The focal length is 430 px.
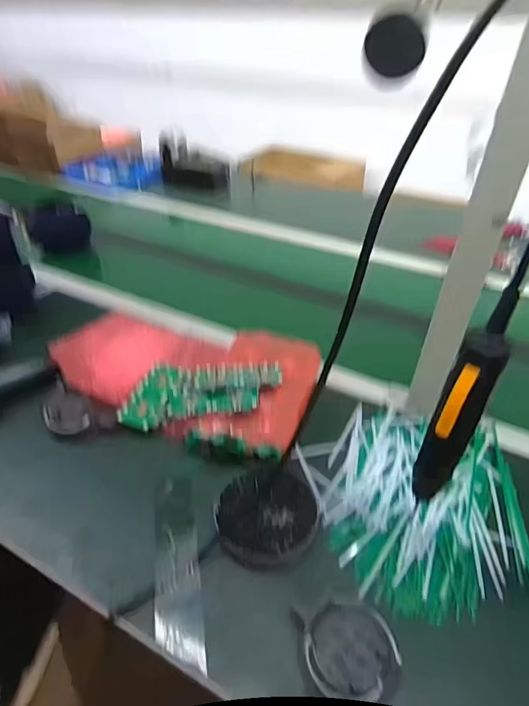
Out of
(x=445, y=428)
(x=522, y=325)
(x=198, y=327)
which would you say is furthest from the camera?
(x=522, y=325)

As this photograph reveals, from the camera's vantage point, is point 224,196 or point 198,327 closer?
point 198,327

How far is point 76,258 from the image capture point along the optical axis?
42.63 inches

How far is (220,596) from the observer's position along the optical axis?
0.424 metres

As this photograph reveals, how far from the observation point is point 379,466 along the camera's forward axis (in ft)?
1.744

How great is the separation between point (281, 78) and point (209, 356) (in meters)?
1.868

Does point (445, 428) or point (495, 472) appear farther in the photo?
point (495, 472)

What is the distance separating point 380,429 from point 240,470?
0.197 m

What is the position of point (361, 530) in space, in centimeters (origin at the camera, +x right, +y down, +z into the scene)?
(10.5, 19.4, 46.8)

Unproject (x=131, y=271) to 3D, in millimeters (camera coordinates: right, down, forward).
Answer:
(-314, -193, 1018)

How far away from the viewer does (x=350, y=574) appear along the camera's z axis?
43.5 centimetres

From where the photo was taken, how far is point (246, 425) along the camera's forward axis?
530 mm

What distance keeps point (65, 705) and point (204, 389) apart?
16.52 inches

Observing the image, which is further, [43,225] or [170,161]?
[170,161]

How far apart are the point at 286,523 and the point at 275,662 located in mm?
125

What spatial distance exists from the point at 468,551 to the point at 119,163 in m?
1.382

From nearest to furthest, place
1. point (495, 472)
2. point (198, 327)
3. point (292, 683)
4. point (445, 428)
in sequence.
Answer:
point (445, 428), point (292, 683), point (495, 472), point (198, 327)

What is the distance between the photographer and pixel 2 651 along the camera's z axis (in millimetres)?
831

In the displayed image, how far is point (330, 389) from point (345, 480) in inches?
6.14

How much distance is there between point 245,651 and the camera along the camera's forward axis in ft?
1.277

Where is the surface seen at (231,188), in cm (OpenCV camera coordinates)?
(-10.3, -51.2, 133.7)

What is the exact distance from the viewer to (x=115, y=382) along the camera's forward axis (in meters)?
0.610

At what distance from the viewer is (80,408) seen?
1.947 feet
